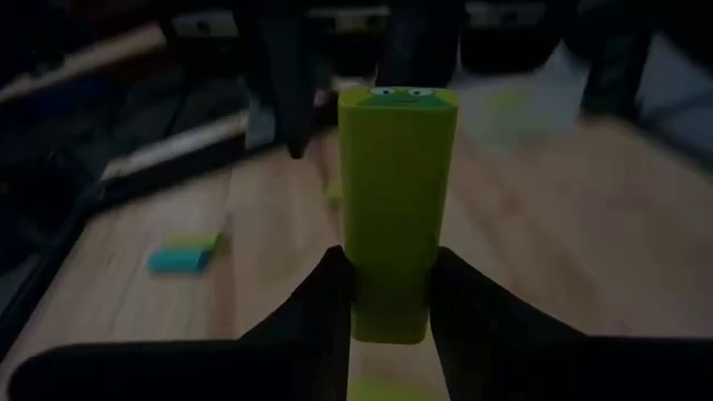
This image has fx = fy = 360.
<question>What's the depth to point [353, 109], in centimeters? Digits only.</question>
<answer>7.3</answer>
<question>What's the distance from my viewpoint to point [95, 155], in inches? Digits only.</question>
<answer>113.7</answer>
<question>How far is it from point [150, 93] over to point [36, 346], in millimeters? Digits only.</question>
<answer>3533</answer>
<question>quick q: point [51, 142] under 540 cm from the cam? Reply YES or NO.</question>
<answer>YES.</answer>
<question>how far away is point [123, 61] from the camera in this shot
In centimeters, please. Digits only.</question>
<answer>228.9</answer>
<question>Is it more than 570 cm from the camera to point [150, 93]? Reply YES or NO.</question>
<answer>NO.</answer>
